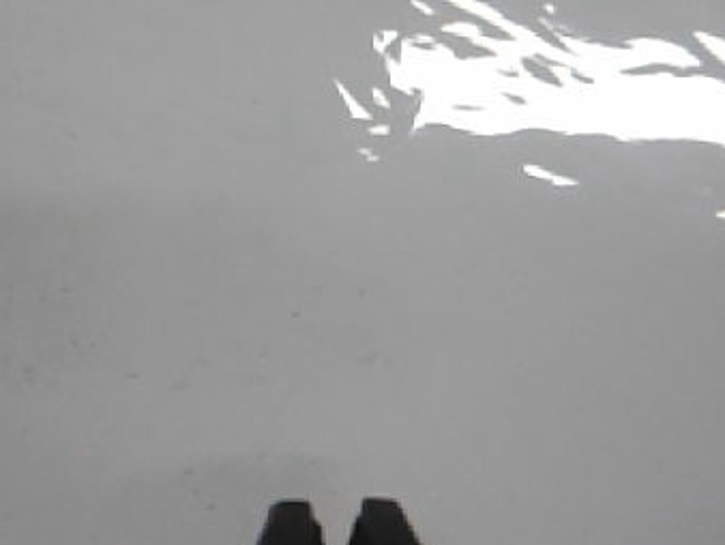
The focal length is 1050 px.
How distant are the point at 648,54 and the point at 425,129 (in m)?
0.04

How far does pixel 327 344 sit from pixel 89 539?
0.05 m

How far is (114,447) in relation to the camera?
0.16 m

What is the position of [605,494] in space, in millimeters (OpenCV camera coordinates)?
(38, 35, 168)

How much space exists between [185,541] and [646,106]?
101 mm

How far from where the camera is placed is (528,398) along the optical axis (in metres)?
0.17

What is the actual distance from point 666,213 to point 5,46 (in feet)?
0.36

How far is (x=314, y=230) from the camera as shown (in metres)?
0.17

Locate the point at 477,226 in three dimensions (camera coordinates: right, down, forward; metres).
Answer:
(0.019, -0.007, 0.171)

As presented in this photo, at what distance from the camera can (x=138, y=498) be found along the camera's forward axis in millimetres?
163

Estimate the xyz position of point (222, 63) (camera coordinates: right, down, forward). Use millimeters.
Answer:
(-23, -34, 171)

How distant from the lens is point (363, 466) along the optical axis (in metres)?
0.16

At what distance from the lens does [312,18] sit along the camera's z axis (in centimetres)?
17.3

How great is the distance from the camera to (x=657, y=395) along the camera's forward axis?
0.17m

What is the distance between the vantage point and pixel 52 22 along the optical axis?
170mm

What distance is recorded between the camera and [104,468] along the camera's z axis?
0.16m

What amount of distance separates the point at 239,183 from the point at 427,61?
3.7 centimetres
